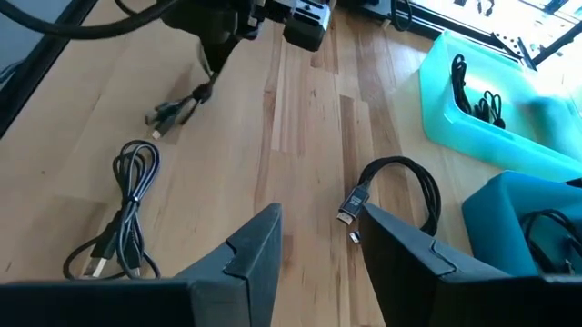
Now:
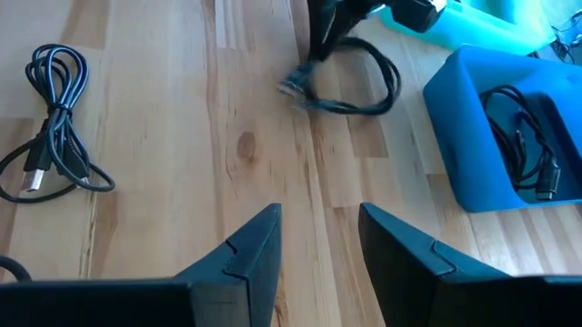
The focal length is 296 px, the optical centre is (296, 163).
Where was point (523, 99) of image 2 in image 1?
[571, 225]
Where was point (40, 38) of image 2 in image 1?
[129, 133]
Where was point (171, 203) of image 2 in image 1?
hidden
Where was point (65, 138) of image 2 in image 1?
[130, 229]
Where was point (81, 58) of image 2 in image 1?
[156, 153]
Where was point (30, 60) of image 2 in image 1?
[118, 154]
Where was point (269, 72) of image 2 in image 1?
[314, 176]
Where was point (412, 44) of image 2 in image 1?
[453, 158]
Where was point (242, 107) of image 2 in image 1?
[285, 209]
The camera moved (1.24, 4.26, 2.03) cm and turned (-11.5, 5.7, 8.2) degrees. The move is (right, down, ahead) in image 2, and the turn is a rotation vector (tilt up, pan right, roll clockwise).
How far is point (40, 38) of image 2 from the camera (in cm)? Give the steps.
Match in image 1: (129, 133)
Lens distortion: small
Corrected for the turn = (129, 133) rotated by (11.5, -5.7, -8.2) degrees = (74, 96)
Shift in y = 96 - 38 = 58 px
Pixels from centre = 96 - 163 = -67 px
Depth = (focal length * move down - pixels from centre * move ahead) / shift = (296 * 4.26 - (-67) * 2.03) / 58 = (1260.96 - (-136.01)) / 58 = 1396.97 / 58 = 24.1 cm
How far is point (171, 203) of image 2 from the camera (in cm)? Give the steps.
Match in image 1: hidden, so can't triangulate
Depth by eye ≈ 22.6 cm
